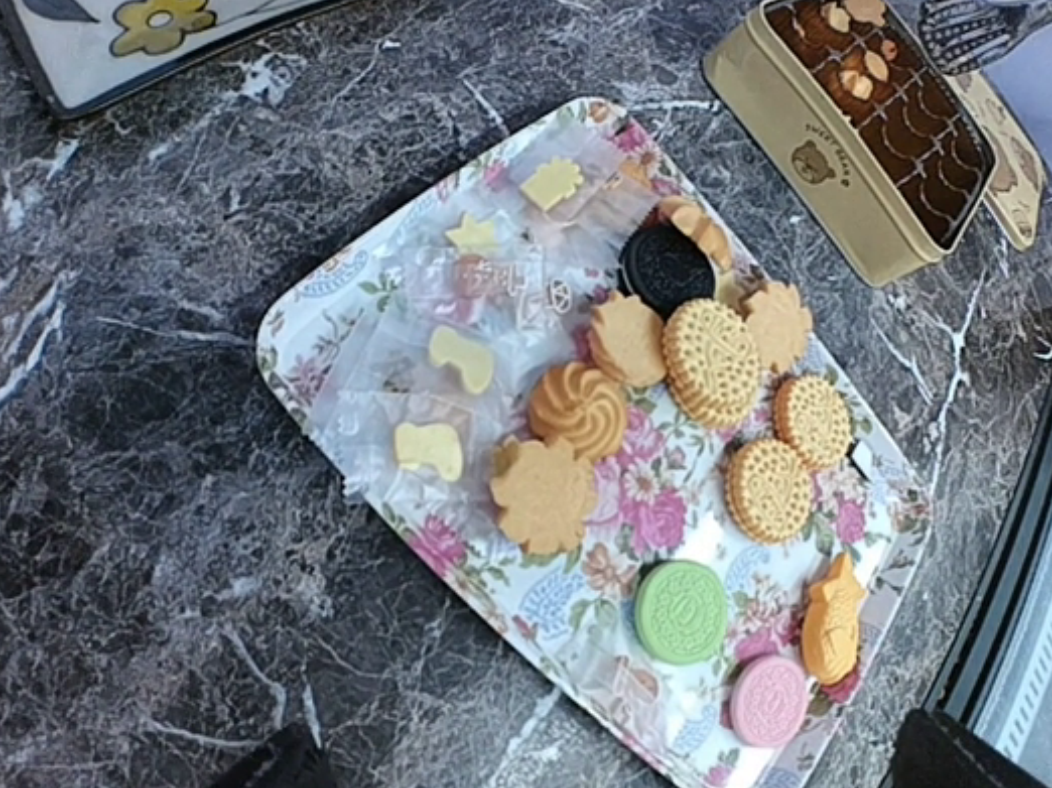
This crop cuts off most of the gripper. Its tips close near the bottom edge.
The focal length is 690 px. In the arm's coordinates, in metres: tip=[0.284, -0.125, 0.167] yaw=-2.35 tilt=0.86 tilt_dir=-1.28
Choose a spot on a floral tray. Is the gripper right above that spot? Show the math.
Floral tray: at (563, 607)
Going straight down, the gripper lands at: (397, 675)
Error right in the image ≈ 0.062 m
Error up in the image ≈ 0.026 m
Image right, in the arm's axes = (cos(yaw), sin(yaw)) = (cos(-2.35), sin(-2.35)) = (-0.703, -0.711)
Image up, in the arm's axes = (-sin(yaw), cos(yaw)) = (0.711, -0.703)
Move = error right × image right + error up × image up = 0.062 × (-0.703, -0.711) + 0.026 × (0.711, -0.703) = (-0.025, -0.062) m
Target = tip + move = (0.284, -0.125) + (-0.025, -0.062) = (0.259, -0.187) m
Distance to move = √((-0.025)² + (-0.062)²) = 0.067 m
Lined up (within 0.02 m)? 0.067 ≥ 0.02, so no
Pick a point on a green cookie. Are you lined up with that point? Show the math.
Green cookie: at (684, 597)
Going straight down, the gripper lands at: (397, 675)
Error right in the image ≈ 0.113 m
Error up in the image ≈ 0.030 m
Image right, in the arm's axes = (cos(yaw), sin(yaw)) = (cos(-2.35), sin(-2.35)) = (-0.703, -0.711)
Image up, in the arm's axes = (-sin(yaw), cos(yaw)) = (0.711, -0.703)
Move = error right × image right + error up × image up = 0.113 × (-0.703, -0.711) + 0.030 × (0.711, -0.703) = (-0.058, -0.101) m
Target = tip + move = (0.284, -0.125) + (-0.058, -0.101) = (0.226, -0.226) m
Distance to move = √((-0.058)² + (-0.101)²) = 0.116 m
Lined up (within 0.02 m)? 0.116 ≥ 0.02, so no
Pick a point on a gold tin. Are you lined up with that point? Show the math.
Gold tin: at (889, 160)
Going straight down, the gripper lands at: (397, 675)
Error right in the image ≈ 0.245 m
Error up in the image ≈ 0.267 m
Image right, in the arm's axes = (cos(yaw), sin(yaw)) = (cos(-2.35), sin(-2.35)) = (-0.703, -0.711)
Image up, in the arm's axes = (-sin(yaw), cos(yaw)) = (0.711, -0.703)
Move = error right × image right + error up × image up = 0.245 × (-0.703, -0.711) + 0.267 × (0.711, -0.703) = (0.018, -0.362) m
Target = tip + move = (0.284, -0.125) + (0.018, -0.362) = (0.302, -0.487) m
Distance to move = √(0.018² + (-0.362)²) = 0.362 m
Lined up (within 0.02 m)? 0.362 ≥ 0.02, so no
